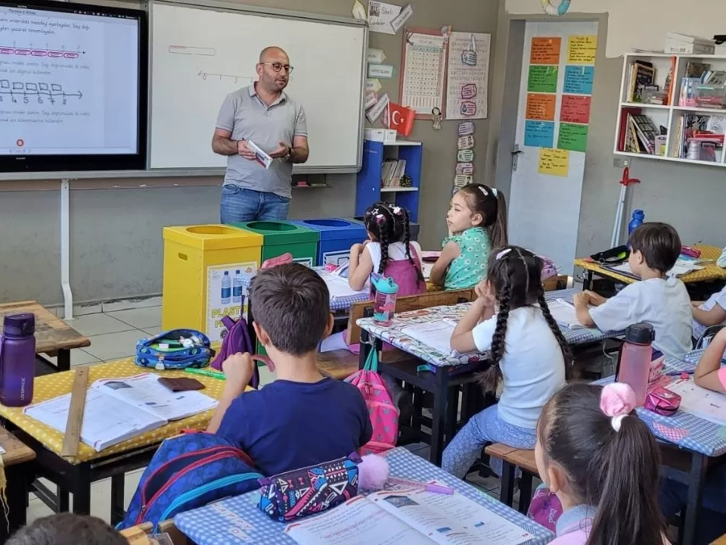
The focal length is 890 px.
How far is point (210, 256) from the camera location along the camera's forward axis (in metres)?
4.65

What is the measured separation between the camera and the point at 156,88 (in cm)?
544

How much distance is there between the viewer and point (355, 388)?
6.59ft

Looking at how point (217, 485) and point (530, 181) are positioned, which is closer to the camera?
point (217, 485)

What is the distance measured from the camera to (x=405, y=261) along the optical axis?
12.3ft

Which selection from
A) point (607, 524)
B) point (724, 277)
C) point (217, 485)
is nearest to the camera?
point (607, 524)

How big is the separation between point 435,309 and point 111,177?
9.13 ft

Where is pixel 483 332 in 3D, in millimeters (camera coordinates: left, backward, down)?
(-378, -2781, 188)

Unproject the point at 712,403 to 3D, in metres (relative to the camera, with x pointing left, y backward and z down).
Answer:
(-1.00, -2.52, 0.38)

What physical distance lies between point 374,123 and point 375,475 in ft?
17.0

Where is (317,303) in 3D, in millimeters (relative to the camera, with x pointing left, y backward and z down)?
(103, -2023, 71)

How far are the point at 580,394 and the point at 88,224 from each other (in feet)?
14.5

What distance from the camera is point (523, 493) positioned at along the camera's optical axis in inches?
118

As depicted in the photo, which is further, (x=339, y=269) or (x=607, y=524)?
(x=339, y=269)

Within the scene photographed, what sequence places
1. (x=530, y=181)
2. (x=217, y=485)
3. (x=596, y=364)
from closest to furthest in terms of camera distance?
(x=217, y=485) → (x=596, y=364) → (x=530, y=181)

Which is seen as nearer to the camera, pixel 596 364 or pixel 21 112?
pixel 596 364

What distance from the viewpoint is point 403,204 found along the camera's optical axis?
22.7ft

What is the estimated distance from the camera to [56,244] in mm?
5391

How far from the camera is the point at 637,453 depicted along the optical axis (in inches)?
56.8

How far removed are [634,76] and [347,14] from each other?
2077 millimetres

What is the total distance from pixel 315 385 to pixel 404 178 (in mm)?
5066

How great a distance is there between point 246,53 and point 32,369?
156 inches

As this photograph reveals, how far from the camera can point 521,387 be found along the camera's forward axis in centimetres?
278
